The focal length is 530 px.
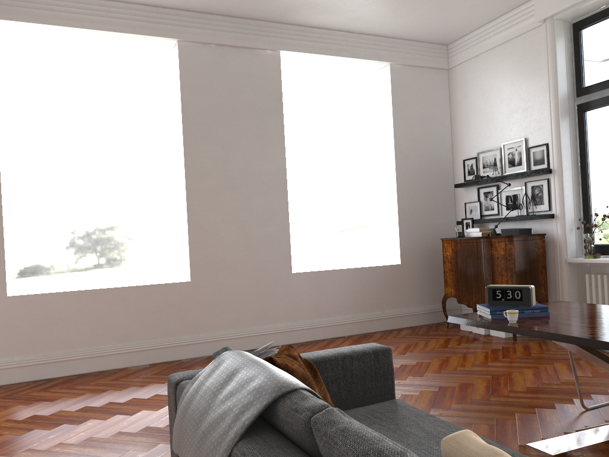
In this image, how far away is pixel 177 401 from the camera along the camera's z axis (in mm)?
2442

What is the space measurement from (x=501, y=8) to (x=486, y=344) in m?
4.08

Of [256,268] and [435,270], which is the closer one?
[256,268]

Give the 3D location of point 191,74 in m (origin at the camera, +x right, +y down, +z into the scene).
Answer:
(-1.32, -1.92, 6.13)

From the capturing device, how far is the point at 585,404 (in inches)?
148

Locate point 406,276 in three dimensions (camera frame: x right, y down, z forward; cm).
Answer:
(142, 51, 732)

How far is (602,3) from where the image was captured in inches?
224

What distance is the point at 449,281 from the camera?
6.94m

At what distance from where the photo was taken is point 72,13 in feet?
18.3

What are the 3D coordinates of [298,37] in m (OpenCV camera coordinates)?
(-0.08, -2.56, 6.66)

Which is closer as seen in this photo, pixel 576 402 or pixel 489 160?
pixel 576 402

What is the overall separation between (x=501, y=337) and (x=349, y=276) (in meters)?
1.98

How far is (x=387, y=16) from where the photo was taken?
258 inches

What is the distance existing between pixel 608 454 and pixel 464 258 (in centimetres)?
380

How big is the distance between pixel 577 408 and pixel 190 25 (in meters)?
5.43

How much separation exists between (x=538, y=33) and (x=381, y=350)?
16.6ft

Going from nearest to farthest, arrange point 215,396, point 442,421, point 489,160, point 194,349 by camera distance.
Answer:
point 215,396, point 442,421, point 194,349, point 489,160

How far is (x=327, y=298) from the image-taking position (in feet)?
22.3

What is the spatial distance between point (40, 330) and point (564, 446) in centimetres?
485

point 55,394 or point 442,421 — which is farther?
point 55,394

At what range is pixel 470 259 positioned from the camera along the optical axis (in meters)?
6.48

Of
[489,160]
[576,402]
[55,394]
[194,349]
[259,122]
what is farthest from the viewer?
[489,160]

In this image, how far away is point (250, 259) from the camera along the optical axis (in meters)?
6.38
